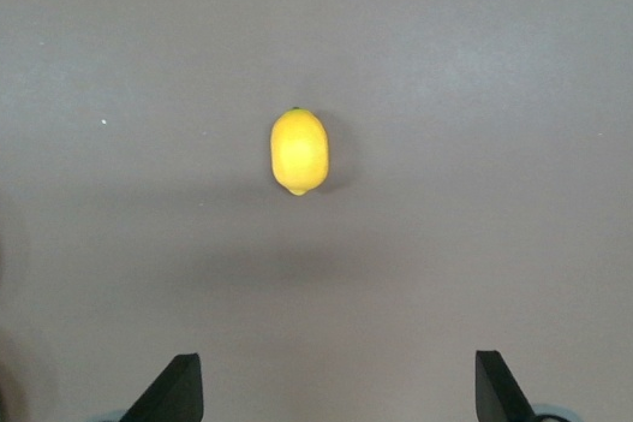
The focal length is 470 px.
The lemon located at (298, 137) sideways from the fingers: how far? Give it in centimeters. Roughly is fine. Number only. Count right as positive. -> -6
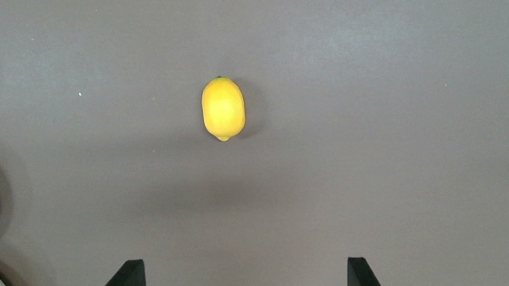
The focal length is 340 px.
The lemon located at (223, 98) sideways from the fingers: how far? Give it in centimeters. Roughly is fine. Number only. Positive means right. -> -5
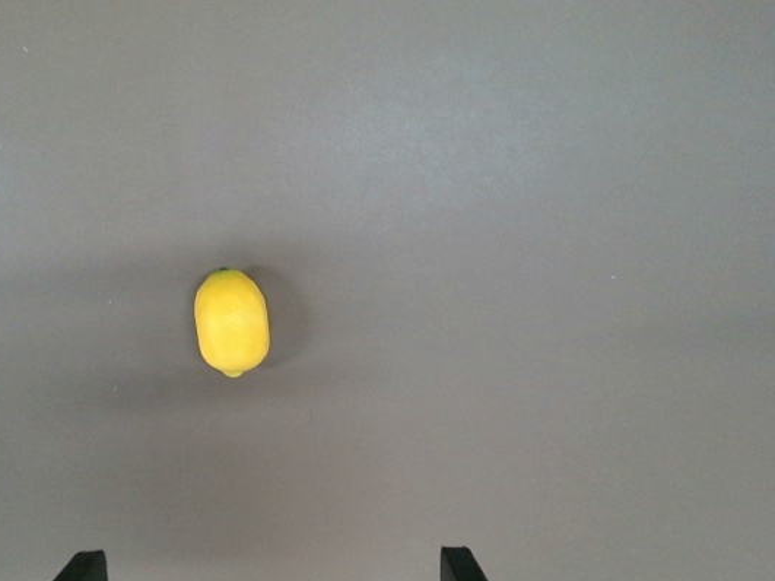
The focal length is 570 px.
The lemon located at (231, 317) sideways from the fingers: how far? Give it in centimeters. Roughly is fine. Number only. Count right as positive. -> -5
